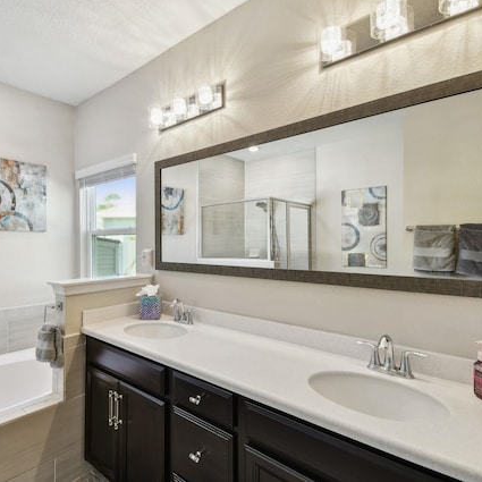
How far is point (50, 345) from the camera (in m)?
1.759
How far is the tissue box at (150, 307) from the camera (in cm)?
202.3
